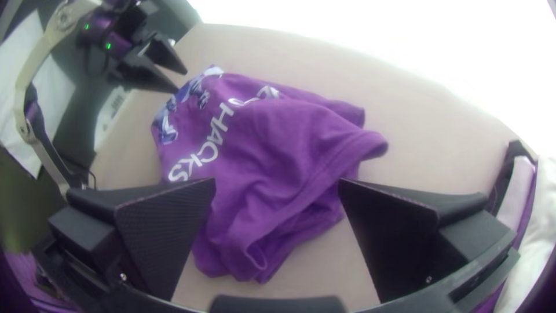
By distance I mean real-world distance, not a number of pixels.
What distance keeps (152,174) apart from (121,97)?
0.830 metres

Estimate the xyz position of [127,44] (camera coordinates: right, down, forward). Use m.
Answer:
(-0.219, -0.128, 0.204)

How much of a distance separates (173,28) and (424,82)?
1.658 metres

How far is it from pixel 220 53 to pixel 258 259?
1.359ft

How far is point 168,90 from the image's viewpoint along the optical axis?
0.246 meters

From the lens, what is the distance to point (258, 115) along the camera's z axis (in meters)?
0.186

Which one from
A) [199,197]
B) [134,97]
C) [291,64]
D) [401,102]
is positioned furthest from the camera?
[134,97]

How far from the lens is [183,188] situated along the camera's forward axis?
0.241ft

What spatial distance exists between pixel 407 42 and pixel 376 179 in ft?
0.747

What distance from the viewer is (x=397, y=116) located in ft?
0.669

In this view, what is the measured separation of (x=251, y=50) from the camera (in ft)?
1.219

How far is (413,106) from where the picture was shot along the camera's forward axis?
20.0 cm

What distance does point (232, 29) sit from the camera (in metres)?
0.459

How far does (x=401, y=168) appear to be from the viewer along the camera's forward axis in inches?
7.01

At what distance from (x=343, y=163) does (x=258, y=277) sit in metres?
0.149

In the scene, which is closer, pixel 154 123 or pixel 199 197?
pixel 199 197

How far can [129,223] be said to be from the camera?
0.135ft

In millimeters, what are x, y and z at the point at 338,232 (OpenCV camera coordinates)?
(60, 100, 175)

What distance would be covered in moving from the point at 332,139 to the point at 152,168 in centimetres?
34.5

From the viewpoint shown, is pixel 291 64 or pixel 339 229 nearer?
pixel 339 229

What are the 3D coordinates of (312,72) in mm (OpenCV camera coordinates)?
(50, -89, 283)

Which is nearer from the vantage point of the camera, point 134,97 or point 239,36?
point 239,36

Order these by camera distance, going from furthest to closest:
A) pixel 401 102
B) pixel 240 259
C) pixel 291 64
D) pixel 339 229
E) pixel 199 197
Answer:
pixel 291 64 → pixel 401 102 → pixel 339 229 → pixel 240 259 → pixel 199 197
